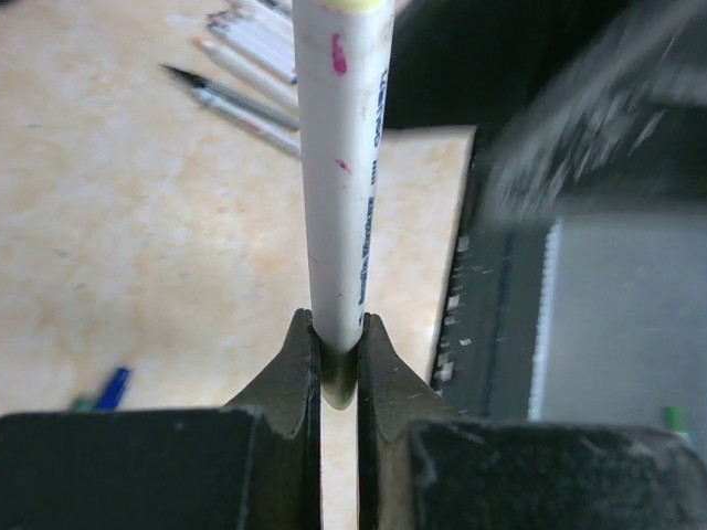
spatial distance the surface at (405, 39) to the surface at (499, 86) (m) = 0.033
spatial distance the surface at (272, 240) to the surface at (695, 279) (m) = 0.613
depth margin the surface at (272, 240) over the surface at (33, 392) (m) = 0.097
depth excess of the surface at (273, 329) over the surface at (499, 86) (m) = 0.248
